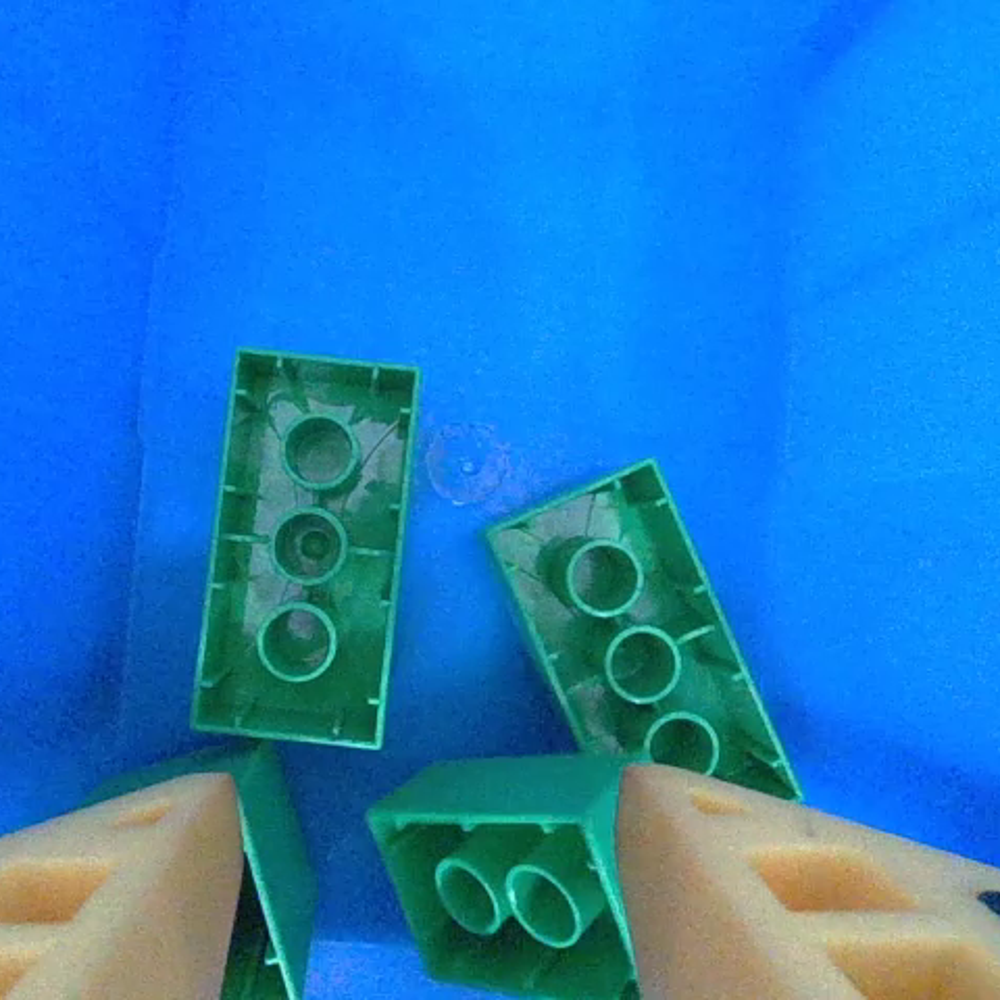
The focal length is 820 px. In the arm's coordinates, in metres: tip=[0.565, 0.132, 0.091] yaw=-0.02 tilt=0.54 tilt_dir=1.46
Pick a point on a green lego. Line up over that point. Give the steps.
Green lego: at (319, 438)
Going straight down, the gripper lands at: (411, 719)
Offset right in the image ~ -0.016 m
Offset up in the image ~ 0.052 m
Image right, in the arm's axes = (cos(yaw), sin(yaw)) = (cos(-0.02), sin(-0.02)) = (1.000, -0.020)
Image up, in the arm's axes = (-sin(yaw), cos(yaw)) = (0.020, 1.000)
Move = offset right * image right + offset up * image up = -0.016 * (1.000, -0.020) + 0.052 * (0.020, 1.000) = (-0.015, 0.052) m
Target = tip + move = (0.565, 0.132) + (-0.015, 0.052) = (0.550, 0.184) m
Distance to move = sqrt((-0.015)**2 + 0.052**2) = 0.054 m
Lined up before the move (within 0.02 m)? 0.054 >= 0.02, so no
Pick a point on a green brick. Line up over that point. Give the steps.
Green brick: at (494, 848)
Going straight down, the gripper lands at: (411, 719)
Offset right in the image ~ 0.011 m
Offset up in the image ~ -0.016 m
Image right, in the arm's axes = (cos(yaw), sin(yaw)) = (cos(-0.02), sin(-0.02)) = (1.000, -0.020)
Image up, in the arm's axes = (-sin(yaw), cos(yaw)) = (0.020, 1.000)
Move = offset right * image right + offset up * image up = 0.011 * (1.000, -0.020) + (-0.016) * (0.020, 1.000) = (0.011, -0.016) m
Target = tip + move = (0.565, 0.132) + (0.011, -0.016) = (0.576, 0.116) m
Distance to move = sqrt(0.011**2 + (-0.016)**2) = 0.019 m
Lined up before the move (within 0.02 m)? 0.019 < 0.02, so yes
